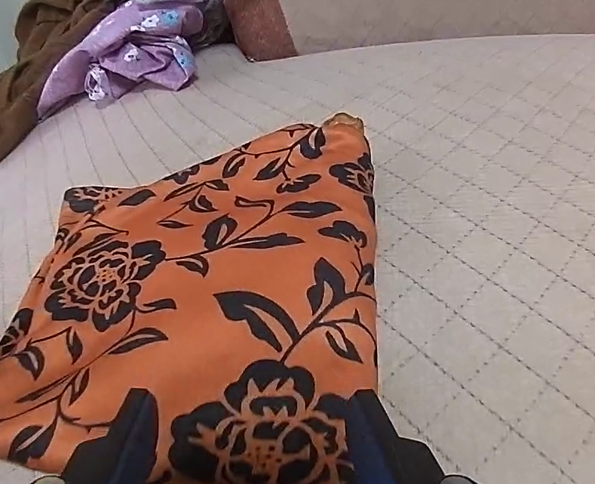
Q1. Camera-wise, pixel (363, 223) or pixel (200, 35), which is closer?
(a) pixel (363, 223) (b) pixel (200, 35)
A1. (a) pixel (363, 223)

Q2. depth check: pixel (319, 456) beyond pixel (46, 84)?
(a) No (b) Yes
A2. (a) No

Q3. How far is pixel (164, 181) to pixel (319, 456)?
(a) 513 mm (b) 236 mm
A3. (b) 236 mm

